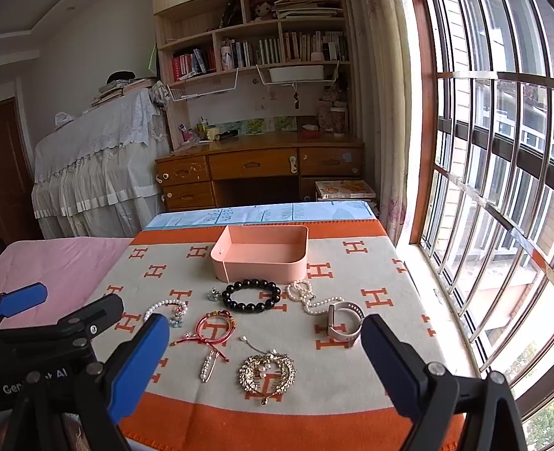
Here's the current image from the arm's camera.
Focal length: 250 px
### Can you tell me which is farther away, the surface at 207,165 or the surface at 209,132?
surface at 209,132

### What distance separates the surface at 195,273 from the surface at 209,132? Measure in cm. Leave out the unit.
137.2

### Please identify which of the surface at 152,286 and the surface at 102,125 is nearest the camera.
surface at 152,286

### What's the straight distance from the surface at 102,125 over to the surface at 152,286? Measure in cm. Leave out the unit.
155.0

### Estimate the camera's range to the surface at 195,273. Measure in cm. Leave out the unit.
47.7

